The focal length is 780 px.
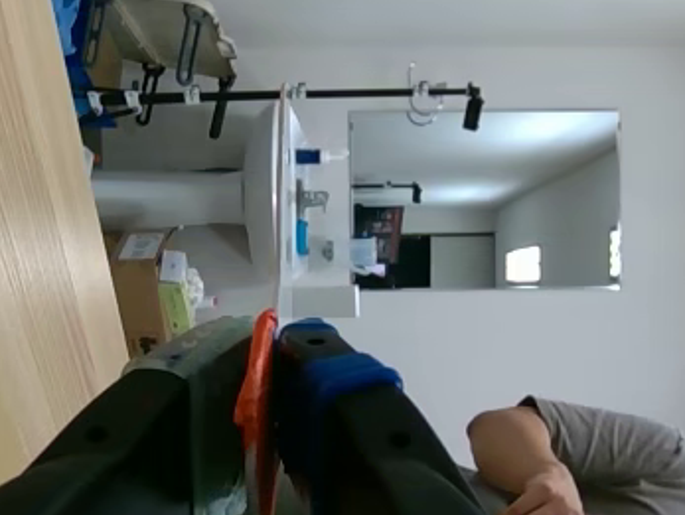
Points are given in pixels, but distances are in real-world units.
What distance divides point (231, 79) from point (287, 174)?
32.1 centimetres

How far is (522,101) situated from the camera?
2464 millimetres

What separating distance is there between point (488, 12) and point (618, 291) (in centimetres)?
94.4

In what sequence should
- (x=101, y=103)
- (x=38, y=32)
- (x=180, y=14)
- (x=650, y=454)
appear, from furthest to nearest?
(x=180, y=14) > (x=101, y=103) > (x=650, y=454) > (x=38, y=32)

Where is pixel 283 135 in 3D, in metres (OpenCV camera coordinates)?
(-0.165, -0.338, 2.196)

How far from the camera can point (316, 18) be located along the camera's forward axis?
7.406ft

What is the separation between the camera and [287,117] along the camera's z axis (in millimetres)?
2186

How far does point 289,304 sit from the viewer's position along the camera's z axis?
231.2 centimetres

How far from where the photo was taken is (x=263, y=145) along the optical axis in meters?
2.185

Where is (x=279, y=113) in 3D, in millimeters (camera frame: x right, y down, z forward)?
(-174, -393, 2164)

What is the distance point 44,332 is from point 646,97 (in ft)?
7.698

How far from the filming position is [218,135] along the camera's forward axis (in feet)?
7.619

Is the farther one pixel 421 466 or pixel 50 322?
pixel 50 322

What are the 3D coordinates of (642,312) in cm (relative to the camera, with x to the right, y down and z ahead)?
(95.1, 17.7, 243.2)

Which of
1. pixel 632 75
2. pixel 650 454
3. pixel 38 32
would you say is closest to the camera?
pixel 38 32

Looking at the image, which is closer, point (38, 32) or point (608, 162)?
point (38, 32)

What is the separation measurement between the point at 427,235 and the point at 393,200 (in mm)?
170

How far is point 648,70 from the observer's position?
2.440 metres

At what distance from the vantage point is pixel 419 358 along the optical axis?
2.469 metres

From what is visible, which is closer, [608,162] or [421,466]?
[421,466]

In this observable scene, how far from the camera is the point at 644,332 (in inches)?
95.68

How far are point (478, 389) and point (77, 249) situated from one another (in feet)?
6.840

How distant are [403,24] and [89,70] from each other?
91.4 centimetres
